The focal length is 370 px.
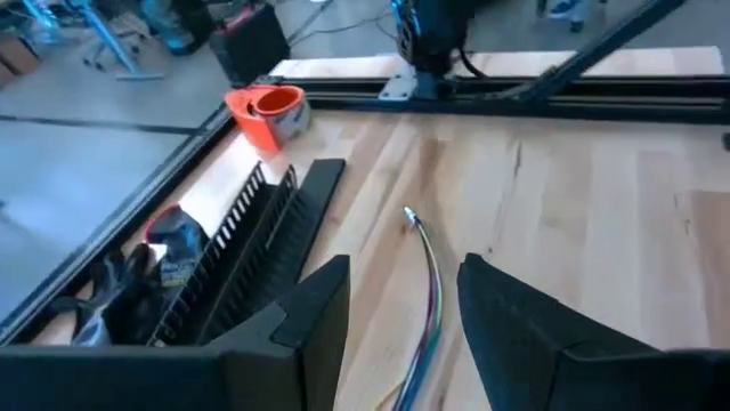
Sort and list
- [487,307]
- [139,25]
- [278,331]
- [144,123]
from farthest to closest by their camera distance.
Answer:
1. [139,25]
2. [144,123]
3. [487,307]
4. [278,331]

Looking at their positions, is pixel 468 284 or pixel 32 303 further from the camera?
pixel 32 303

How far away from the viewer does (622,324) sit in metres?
0.311

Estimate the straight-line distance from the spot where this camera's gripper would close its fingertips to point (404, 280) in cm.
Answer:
28.7

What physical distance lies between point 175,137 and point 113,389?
2990mm

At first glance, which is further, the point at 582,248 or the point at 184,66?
the point at 184,66

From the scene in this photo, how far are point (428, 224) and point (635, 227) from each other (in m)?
0.209

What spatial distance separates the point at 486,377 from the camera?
0.287 ft

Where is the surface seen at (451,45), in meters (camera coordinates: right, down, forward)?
(0.112, -0.220, 0.497)

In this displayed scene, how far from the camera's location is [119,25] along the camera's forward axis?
372.7 centimetres

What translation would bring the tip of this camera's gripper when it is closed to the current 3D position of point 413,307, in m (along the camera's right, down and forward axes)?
(0.035, 0.080, 0.258)

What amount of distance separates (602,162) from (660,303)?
181 millimetres

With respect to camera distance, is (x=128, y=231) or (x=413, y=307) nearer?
(x=413, y=307)

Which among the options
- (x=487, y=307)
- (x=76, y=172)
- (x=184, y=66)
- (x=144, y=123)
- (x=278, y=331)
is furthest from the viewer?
(x=184, y=66)

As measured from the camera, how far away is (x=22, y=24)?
402.9cm

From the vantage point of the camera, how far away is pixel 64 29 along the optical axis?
4.408 m

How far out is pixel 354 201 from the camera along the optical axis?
0.487 meters

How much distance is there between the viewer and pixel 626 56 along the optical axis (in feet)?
1.807

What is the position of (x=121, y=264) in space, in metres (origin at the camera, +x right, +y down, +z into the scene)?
(-0.334, 0.076, 0.496)

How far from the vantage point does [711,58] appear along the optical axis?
50.0cm

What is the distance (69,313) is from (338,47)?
8.673 feet

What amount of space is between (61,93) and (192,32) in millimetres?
1520

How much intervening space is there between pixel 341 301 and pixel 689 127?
53.3 centimetres

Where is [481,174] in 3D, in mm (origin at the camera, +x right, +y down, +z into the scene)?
(144, -43, 465)

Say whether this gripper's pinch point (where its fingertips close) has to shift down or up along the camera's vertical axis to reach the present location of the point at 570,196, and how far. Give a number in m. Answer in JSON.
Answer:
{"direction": "up", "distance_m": 0.032}

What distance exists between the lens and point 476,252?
0.391 metres

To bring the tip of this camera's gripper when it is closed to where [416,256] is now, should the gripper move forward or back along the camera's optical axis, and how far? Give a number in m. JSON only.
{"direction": "forward", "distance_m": 0.297}
